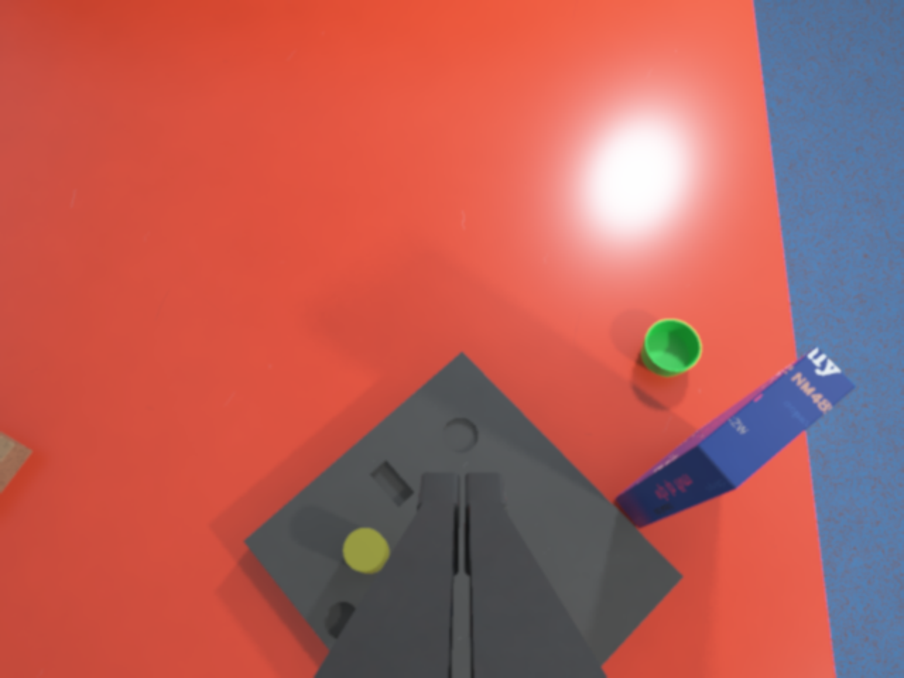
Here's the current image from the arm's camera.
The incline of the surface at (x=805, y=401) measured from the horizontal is 0 deg.
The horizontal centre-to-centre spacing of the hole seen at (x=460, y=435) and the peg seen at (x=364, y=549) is 10 centimetres.
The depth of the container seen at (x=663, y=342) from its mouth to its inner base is 2 centimetres.
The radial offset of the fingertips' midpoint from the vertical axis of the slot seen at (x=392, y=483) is 7 centimetres.
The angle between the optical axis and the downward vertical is 21 deg.
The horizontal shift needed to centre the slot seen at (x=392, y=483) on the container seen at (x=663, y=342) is 23 centimetres.
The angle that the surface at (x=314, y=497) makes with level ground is 0 deg.
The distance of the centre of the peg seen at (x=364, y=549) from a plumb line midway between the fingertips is 6 centimetres.
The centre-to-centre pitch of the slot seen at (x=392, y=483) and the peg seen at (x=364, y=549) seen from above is 5 centimetres.
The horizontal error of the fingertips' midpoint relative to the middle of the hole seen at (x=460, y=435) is 9 centimetres.
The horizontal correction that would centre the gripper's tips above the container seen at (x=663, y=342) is 23 centimetres.
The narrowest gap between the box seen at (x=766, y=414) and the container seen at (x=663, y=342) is 4 centimetres.
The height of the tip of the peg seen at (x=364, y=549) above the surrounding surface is 3 centimetres.
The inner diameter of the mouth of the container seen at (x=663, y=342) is 4 centimetres.
